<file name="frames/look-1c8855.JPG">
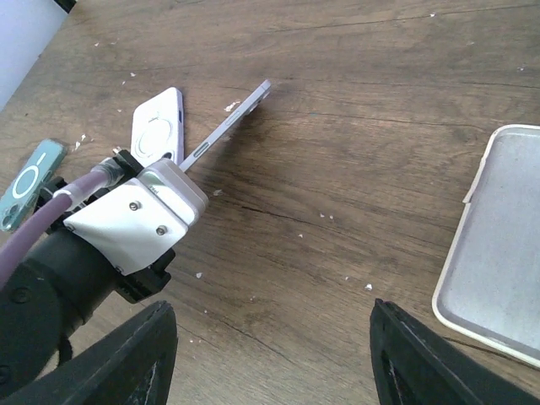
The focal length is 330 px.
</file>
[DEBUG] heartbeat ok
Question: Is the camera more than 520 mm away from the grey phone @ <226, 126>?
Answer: no

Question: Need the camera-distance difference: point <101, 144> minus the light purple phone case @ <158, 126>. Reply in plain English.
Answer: My estimate is 65 mm.

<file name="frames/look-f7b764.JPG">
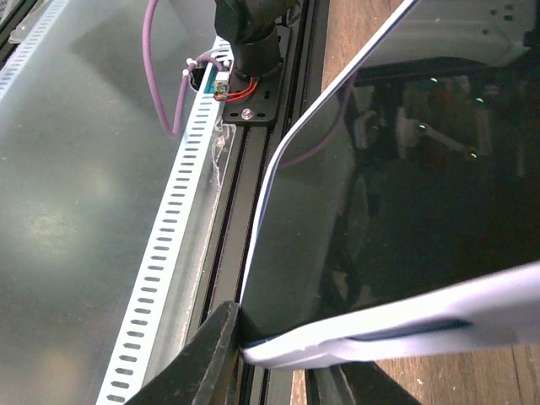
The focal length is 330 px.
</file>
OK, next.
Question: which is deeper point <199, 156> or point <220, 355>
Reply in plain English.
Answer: Point <199, 156> is the more distant one.

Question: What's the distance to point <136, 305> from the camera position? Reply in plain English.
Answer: It's 332 mm away.

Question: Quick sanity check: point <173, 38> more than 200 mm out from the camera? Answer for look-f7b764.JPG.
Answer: yes

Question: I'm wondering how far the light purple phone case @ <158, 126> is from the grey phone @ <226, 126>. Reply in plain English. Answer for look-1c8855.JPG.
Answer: Approximately 148 mm.

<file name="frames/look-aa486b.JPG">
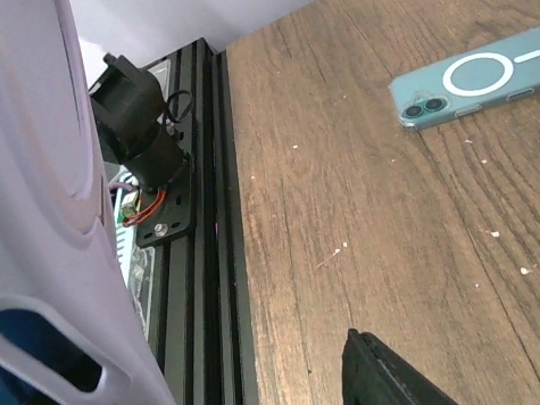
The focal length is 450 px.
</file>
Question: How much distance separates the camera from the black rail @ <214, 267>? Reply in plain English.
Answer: 426 mm or so.

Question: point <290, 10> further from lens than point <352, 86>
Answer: yes

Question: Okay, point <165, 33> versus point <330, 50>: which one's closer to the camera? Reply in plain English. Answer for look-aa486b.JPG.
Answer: Point <330, 50> is the nearer one.

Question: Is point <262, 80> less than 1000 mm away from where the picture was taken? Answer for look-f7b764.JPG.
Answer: yes

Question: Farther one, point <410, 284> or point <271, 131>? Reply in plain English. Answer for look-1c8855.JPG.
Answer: Point <271, 131> lies farther out.

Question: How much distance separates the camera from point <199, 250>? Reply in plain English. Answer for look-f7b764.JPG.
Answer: Roughly 350 mm from the viewpoint.

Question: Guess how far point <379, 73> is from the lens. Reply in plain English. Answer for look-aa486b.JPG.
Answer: Looks like 486 mm.

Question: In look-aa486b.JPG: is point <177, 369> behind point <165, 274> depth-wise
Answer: no

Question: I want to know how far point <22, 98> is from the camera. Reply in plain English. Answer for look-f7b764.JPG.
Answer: Looks like 518 mm.

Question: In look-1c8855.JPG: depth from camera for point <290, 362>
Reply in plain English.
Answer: It's 244 mm away.

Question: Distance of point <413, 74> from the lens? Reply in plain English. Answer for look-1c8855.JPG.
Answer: Its depth is about 299 mm.

